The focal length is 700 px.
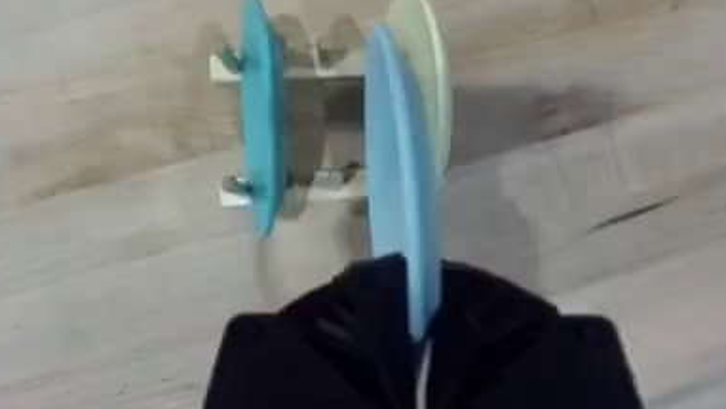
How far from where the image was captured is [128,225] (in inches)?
15.76

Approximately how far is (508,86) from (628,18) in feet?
0.28

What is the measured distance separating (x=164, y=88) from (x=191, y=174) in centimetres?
5.0

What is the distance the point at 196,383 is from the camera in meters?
0.40

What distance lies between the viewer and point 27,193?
1.305 ft

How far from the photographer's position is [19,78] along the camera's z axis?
0.40 metres

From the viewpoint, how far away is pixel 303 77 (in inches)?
15.46

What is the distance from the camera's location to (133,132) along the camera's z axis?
40.1cm

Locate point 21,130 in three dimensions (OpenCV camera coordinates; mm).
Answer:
(-187, -41, 398)

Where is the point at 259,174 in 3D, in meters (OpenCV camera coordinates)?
(-0.048, -0.014, 0.331)

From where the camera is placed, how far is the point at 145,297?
1.313ft

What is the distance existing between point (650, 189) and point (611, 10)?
112mm

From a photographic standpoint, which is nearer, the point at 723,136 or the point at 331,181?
the point at 331,181

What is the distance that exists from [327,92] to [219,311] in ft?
0.46

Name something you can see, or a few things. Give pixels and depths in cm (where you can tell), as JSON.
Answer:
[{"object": "cream plate", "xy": [422, 52], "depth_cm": 30.1}, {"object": "teal plate", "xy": [257, 111]}, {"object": "blue plate", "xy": [390, 177]}, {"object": "rack", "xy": [295, 126]}]

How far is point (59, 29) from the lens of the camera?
0.40 m
